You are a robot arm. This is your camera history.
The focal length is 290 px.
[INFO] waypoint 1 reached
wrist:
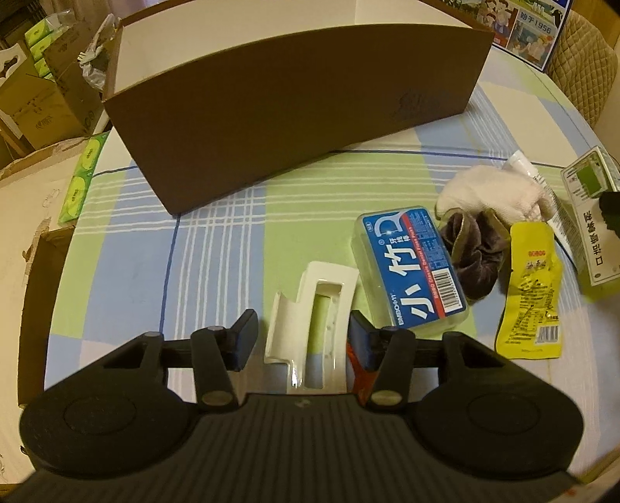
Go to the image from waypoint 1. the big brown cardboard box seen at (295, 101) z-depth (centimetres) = 18.0
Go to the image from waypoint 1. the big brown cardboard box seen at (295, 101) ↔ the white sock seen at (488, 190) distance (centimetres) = 15.4
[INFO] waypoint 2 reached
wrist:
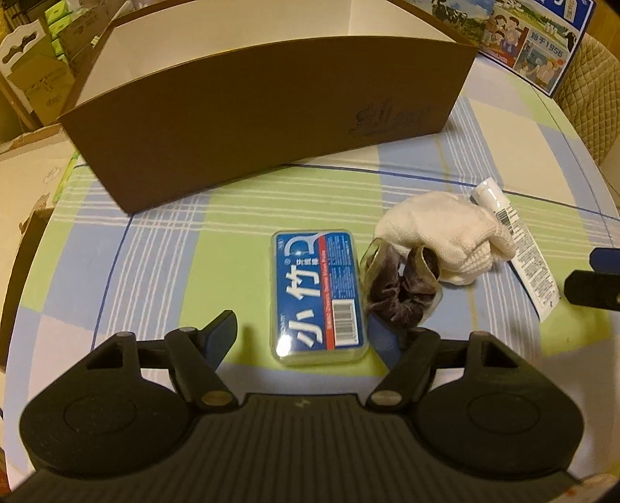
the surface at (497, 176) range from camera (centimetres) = 25.9
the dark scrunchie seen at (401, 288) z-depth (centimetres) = 16.5
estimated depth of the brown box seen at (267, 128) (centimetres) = 20.6
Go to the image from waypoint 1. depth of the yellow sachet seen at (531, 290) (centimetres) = 16.2
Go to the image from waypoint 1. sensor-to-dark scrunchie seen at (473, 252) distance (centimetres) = 16.1
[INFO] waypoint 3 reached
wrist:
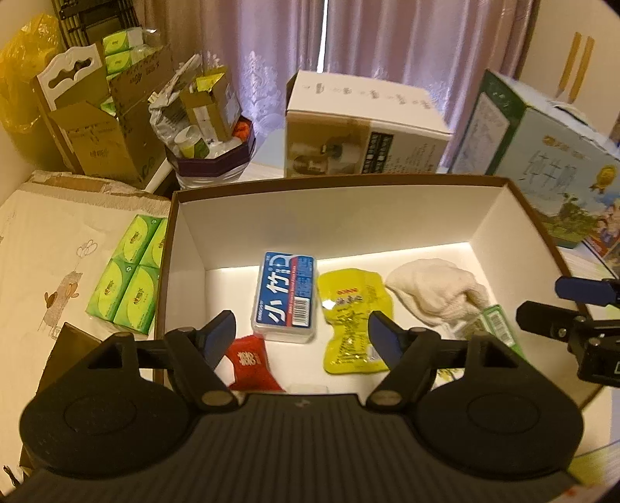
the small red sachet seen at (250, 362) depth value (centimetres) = 22.3
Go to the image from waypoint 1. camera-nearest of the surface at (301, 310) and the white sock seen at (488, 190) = surface at (301, 310)
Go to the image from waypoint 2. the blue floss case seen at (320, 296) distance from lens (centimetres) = 16.5
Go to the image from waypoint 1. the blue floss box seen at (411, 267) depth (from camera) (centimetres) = 16.2
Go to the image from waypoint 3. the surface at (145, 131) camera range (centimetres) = 79.3
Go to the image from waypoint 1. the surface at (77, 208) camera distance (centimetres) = 45.3
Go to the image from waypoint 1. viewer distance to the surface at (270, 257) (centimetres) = 20.3
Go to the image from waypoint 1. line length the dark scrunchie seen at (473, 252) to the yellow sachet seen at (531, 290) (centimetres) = 6.7
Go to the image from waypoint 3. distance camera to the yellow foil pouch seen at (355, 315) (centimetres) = 26.3
